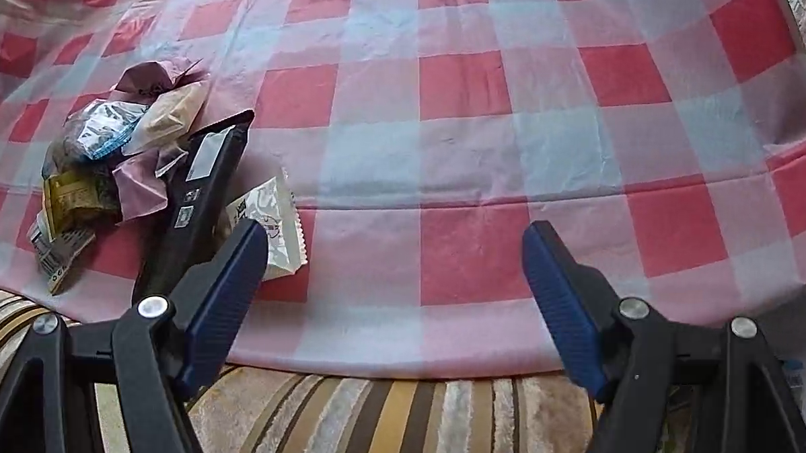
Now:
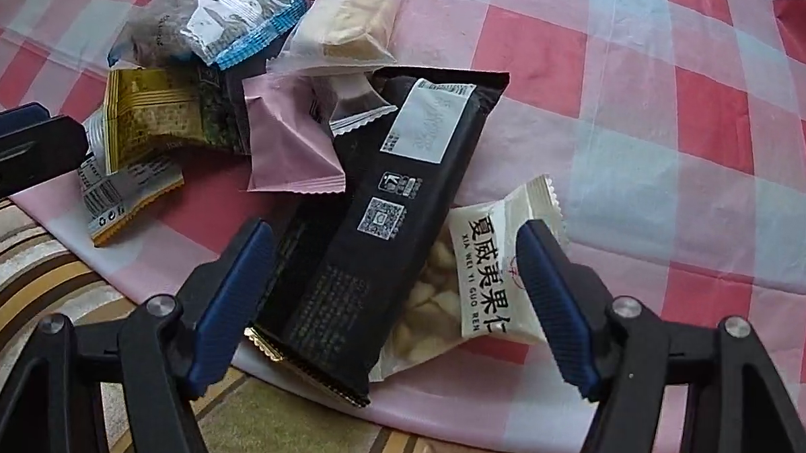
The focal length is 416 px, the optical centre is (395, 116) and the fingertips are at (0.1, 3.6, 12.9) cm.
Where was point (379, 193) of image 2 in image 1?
[184, 203]
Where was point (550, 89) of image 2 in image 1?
[307, 112]
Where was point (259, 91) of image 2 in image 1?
[120, 166]
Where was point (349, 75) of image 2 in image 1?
[167, 143]
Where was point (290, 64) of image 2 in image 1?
[134, 146]
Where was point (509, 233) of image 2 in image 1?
[260, 208]
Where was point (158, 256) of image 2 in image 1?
[93, 290]
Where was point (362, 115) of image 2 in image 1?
[171, 162]
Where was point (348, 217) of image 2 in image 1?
[171, 223]
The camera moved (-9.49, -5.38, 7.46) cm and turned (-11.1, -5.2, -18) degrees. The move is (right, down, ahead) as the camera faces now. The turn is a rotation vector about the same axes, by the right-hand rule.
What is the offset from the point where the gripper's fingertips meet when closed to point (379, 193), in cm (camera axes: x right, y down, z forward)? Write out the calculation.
In image 1: (184, 203)
Lens distortion: too large to triangulate
Estimated depth ≈ 13.9 cm
Right of the camera = (x − centre x) × depth ÷ focal length = (379 − 395) × 13.9 ÷ 416 = -0.5 cm
Down from the camera = (y − centre y) × depth ÷ focal length = (193 − 116) × 13.9 ÷ 416 = 2.6 cm
From the fingertips = (right, down, depth) − fingertips = (-0.5, 2.6, 13.9) − (0.1, 3.6, 12.9) = (-0.6, -1.0, 1.0) cm
Between the fingers? maybe
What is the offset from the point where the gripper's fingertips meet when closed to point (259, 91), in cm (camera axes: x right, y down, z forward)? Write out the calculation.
In image 1: (120, 166)
Lens distortion: too large to triangulate
Estimated depth ≈ 15.7 cm
Right of the camera ≈ -5.4 cm
Down from the camera ≈ -1.0 cm
From the fingertips = (right, down, depth) − fingertips = (-5.4, -1.0, 15.7) − (0.1, 3.6, 12.9) = (-5.5, -4.6, 2.8) cm
Between the fingers? no
